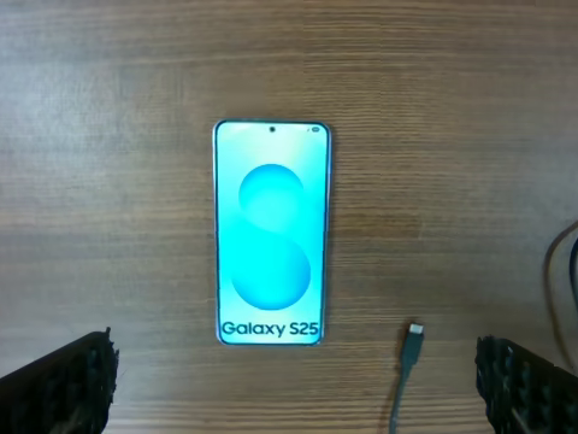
Euclidean distance the surface at [51, 130] to the surface at [574, 98] ... 13.1 inches.
range to the surface at [448, 188] ... 10.0 inches.
the surface at [336, 280] distance to camera ... 10.4 inches.
viewer distance to the surface at [574, 98] ... 9.7 inches.
the surface at [453, 180] z-depth ... 10.0 inches.
the surface at [18, 95] distance from lens ... 9.4 inches.
range to the surface at [47, 188] ... 9.8 inches.
depth reading for the surface at [51, 130] ... 9.6 inches.
